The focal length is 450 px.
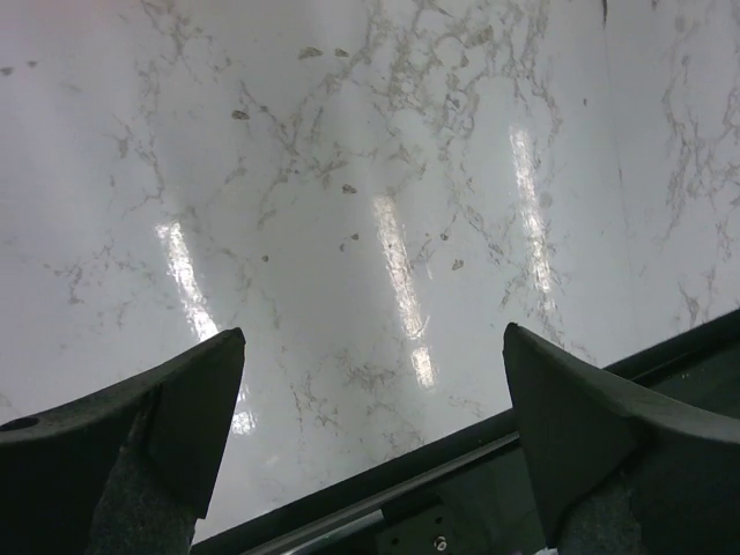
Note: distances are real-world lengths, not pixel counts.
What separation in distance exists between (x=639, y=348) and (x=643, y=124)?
20.7 cm

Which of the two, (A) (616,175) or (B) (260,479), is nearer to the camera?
(B) (260,479)

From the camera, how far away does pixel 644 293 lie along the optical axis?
422 mm

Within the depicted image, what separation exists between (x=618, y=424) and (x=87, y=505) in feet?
0.289

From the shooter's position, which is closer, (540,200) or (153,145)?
(153,145)

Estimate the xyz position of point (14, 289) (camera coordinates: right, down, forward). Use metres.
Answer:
(-0.216, 0.006, 0.268)

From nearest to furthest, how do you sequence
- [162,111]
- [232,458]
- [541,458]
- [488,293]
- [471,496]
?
[541,458] → [162,111] → [232,458] → [488,293] → [471,496]

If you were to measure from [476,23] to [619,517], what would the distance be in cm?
34.0

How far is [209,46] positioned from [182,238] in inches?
4.75

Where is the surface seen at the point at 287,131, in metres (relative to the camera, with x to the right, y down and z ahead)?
(-0.059, -0.098, 0.301)

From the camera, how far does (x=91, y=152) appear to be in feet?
0.880

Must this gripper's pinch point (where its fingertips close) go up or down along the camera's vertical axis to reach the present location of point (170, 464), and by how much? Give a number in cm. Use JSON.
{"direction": "down", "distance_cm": 2.2}

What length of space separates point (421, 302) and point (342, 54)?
0.605ft

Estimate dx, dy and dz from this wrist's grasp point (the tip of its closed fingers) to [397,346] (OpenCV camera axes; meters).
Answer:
(0.017, 0.033, 0.203)

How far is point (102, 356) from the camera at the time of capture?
289mm

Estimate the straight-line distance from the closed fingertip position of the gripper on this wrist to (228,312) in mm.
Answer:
188

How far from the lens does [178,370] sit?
0.104m

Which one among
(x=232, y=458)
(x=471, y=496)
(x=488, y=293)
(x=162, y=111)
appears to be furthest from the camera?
(x=471, y=496)

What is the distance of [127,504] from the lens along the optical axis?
0.267 ft

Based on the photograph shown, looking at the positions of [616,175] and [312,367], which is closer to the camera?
[312,367]

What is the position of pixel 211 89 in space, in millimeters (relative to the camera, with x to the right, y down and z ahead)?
(-104, -119, 282)

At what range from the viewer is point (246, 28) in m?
0.283

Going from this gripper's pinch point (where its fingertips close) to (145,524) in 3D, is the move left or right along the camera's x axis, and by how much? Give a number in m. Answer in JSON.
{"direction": "left", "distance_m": 0.043}

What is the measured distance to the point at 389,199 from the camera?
33.0 centimetres

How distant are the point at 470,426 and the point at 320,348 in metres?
0.152

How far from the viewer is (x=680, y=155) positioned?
40.7 cm

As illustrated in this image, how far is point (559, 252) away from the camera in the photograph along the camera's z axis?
1.261ft
